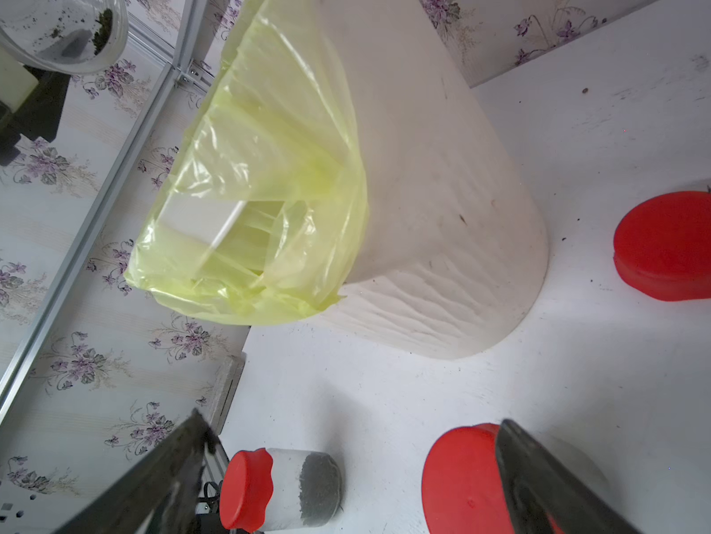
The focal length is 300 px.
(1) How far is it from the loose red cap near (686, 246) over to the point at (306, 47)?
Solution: A string stretched from the loose red cap near (686, 246) to the point at (306, 47) would measure 267 mm.
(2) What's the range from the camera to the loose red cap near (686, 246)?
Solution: The loose red cap near (686, 246) lies at roughly 207 mm from the camera.
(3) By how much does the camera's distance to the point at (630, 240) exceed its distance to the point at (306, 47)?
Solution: The range offset of the point at (630, 240) beyond the point at (306, 47) is 125 mm.
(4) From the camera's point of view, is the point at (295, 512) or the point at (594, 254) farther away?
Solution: Between the point at (594, 254) and the point at (295, 512), the greater distance from the camera belongs to the point at (295, 512).
